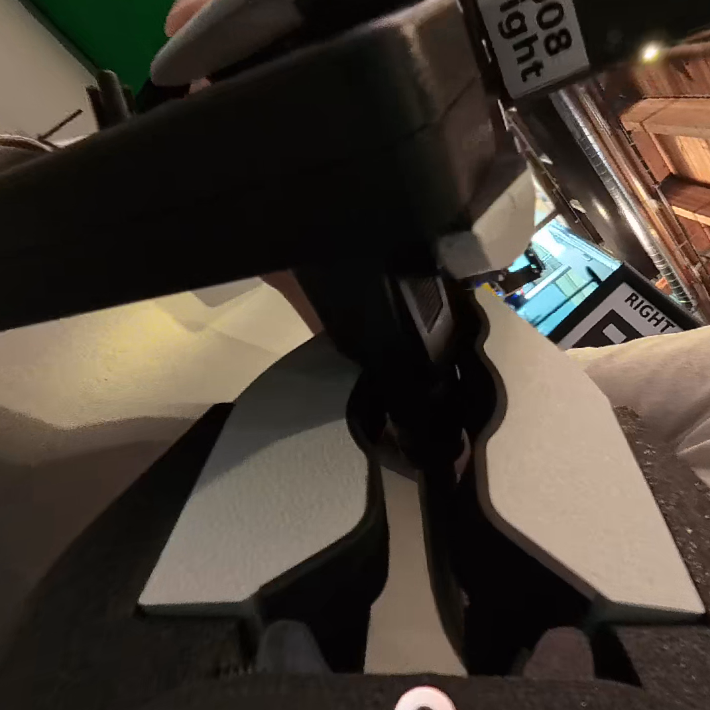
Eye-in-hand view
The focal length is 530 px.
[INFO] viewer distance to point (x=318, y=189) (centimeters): 6.9
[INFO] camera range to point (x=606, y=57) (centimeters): 16.7
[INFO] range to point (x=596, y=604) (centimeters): 6.0
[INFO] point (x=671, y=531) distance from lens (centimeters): 6.7
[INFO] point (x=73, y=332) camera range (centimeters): 19.3
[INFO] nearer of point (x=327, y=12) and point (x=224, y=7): point (x=327, y=12)
